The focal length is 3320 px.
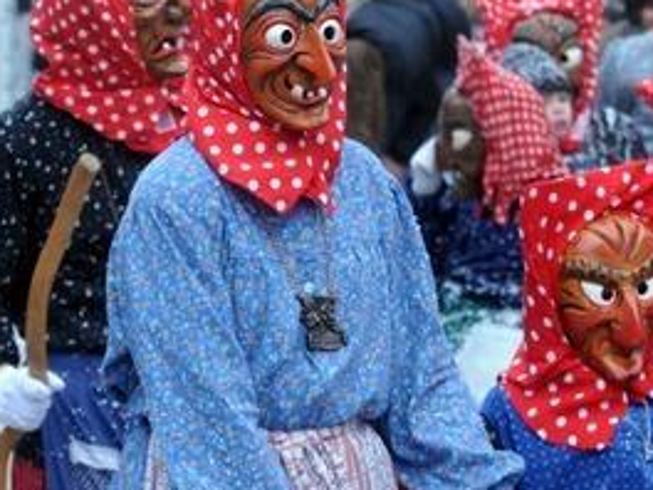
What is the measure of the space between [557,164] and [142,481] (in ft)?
9.34

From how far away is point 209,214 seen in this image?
4638 millimetres

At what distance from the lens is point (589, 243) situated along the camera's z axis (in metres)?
5.43

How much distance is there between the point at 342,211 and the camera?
4771 mm

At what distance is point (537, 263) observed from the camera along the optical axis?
18.1ft

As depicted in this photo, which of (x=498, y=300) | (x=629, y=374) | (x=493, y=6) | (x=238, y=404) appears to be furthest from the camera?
(x=493, y=6)

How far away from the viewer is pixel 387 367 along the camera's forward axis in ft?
15.6

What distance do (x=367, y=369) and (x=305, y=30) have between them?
0.49 meters

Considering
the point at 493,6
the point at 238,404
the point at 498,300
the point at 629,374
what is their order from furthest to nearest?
1. the point at 493,6
2. the point at 498,300
3. the point at 629,374
4. the point at 238,404

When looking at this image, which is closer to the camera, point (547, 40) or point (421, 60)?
point (547, 40)

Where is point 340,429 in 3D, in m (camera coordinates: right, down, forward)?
(0.02, 0.26, 4.71)

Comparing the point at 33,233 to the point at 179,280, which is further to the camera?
the point at 33,233

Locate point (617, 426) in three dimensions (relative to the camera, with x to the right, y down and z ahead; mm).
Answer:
(478, 299, 5494)

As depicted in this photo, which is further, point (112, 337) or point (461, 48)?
point (461, 48)

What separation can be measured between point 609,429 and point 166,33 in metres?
1.19

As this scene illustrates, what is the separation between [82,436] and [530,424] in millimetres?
893

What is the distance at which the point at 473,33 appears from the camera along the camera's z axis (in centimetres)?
1317

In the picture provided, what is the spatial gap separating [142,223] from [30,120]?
144 centimetres

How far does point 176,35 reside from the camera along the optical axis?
610 centimetres

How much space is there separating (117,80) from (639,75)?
15.7 ft

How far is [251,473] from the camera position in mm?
4547

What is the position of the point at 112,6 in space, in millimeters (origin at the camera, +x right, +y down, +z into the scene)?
(-393, -439, 6082)

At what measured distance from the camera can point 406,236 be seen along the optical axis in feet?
16.0
